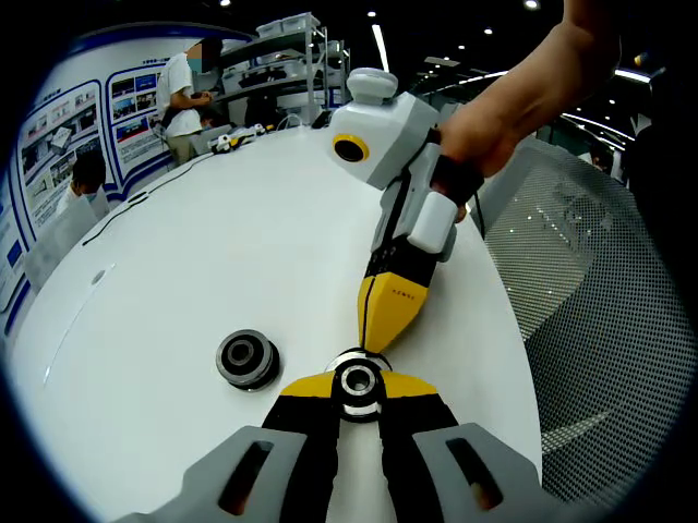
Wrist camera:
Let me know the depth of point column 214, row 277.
215 mm

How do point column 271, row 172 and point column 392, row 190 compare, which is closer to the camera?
Point column 392, row 190

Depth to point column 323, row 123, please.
1253 mm

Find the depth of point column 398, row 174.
161 mm

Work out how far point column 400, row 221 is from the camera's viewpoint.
132 mm

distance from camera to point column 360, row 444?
104 mm

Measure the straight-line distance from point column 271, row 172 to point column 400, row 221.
463 mm

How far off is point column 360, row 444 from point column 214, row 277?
208 mm

